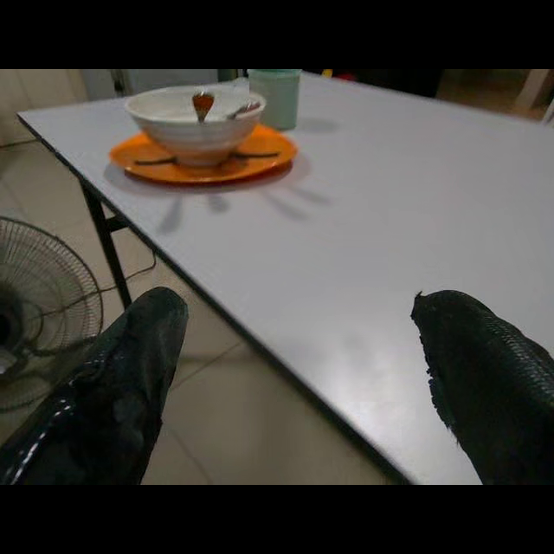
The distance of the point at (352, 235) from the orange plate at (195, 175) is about 19 cm.
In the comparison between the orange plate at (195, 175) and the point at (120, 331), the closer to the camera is the point at (120, 331).
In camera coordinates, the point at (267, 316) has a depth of 24 cm.
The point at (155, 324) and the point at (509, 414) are 7 cm apart.
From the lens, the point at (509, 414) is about 6 cm away.
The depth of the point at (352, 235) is 31 cm.
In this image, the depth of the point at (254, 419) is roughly 88 cm.
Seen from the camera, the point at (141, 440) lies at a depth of 7 cm.
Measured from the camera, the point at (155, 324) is 8 cm away.
